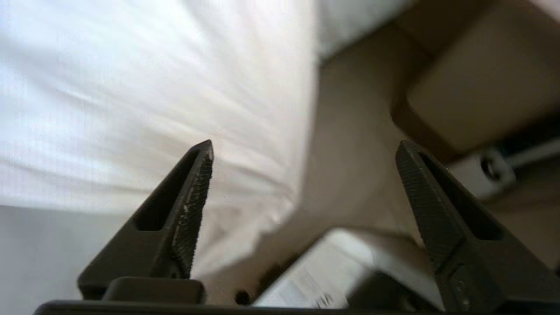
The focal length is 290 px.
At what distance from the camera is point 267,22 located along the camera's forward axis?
0.23 meters

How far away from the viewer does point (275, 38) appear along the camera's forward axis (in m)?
0.24

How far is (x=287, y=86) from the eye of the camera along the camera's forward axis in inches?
10.10

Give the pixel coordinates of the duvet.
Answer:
[152, 87]
